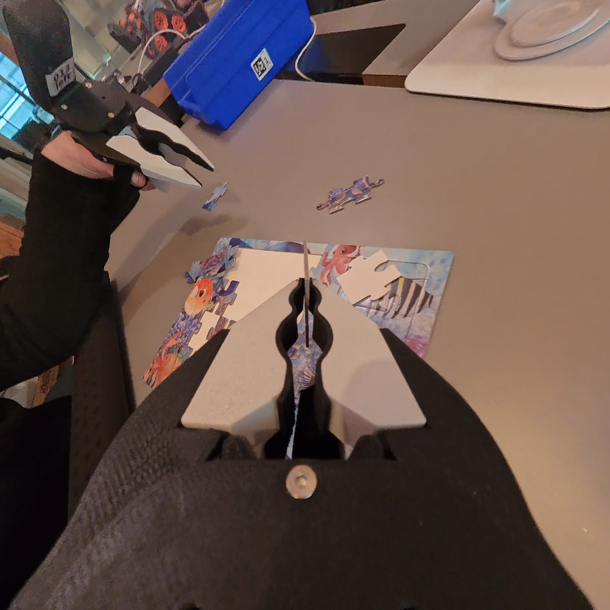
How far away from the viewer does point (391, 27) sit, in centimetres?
38.4 cm.
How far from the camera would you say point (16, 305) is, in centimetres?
35.3 cm.
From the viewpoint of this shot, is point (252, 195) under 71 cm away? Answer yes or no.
Yes.
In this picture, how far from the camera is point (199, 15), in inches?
24.9 in.
